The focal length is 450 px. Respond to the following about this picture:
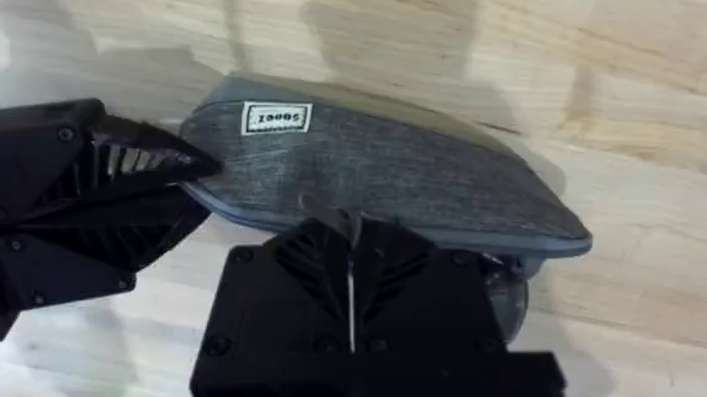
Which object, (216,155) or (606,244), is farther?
(606,244)

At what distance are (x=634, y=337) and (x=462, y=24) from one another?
0.285 metres

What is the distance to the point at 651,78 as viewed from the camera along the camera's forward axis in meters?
0.257

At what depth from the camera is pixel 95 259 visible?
0.653 feet

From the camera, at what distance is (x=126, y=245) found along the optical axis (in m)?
0.207

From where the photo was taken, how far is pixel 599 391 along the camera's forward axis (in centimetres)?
38.9

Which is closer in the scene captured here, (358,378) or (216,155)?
(358,378)

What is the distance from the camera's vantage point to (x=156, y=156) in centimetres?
20.4

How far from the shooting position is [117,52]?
264 mm

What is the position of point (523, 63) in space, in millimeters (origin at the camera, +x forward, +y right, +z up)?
(256, 98, 78)

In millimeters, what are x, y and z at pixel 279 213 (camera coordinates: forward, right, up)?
(221, -37, -8)

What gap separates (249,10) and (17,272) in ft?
0.567

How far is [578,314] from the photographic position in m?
0.348

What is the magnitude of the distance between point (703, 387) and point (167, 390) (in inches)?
18.51

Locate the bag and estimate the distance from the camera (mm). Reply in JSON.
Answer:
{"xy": [417, 172], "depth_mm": 231}

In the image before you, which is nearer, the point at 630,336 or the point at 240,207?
the point at 240,207

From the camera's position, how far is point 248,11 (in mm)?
249

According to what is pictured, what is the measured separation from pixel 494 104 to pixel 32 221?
0.802 ft
